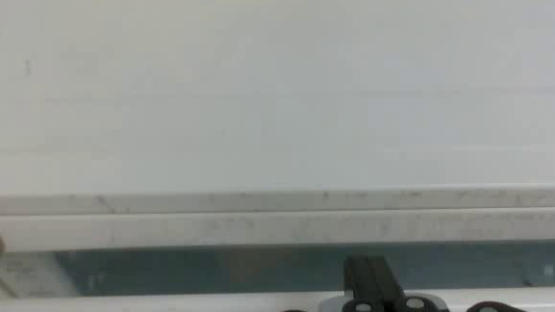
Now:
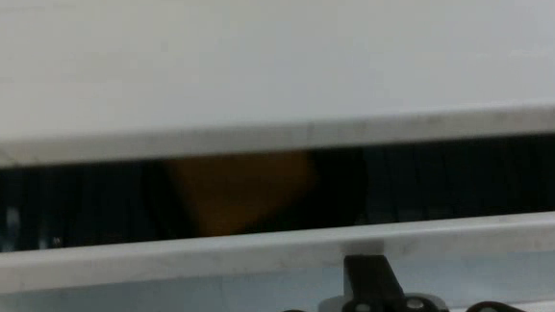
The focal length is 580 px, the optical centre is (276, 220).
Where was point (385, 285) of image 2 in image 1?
on the gripper
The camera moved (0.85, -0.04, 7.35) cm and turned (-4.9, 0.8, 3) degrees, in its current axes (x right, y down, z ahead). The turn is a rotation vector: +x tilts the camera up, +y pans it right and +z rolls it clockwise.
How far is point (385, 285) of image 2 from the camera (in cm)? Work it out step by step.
Match in image 1: it moves with the camera, so can't triangulate
Depth by eye ≈ 16.6 cm
